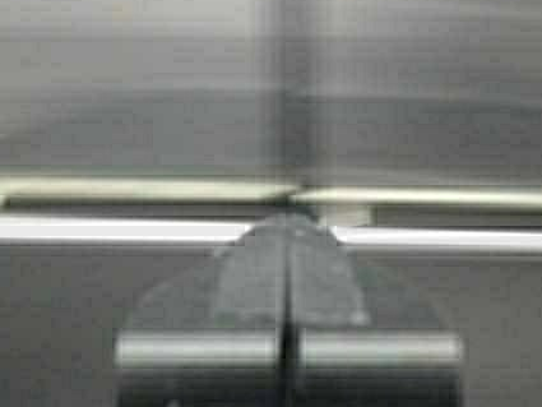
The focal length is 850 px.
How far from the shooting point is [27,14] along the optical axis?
0.725 m

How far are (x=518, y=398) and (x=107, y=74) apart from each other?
0.580 meters

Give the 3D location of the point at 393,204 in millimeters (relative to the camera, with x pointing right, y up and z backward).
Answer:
(118, -1, -815)

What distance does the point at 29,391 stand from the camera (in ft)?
3.115

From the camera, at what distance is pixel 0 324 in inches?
35.40

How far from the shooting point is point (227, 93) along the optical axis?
2.502ft

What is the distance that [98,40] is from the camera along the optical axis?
0.737 meters

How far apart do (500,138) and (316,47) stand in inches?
7.68

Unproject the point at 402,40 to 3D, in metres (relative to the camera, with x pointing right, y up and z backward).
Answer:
(0.115, 0.143, -0.737)

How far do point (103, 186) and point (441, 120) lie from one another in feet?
1.060

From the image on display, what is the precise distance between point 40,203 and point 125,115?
12.2 cm

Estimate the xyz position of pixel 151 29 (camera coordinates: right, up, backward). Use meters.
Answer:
(-0.103, 0.149, -0.732)

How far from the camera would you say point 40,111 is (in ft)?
2.530

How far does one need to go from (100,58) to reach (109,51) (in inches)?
0.40

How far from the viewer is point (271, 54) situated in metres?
0.744

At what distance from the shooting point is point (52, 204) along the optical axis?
804mm

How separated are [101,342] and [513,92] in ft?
1.626

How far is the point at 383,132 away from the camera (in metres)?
0.783
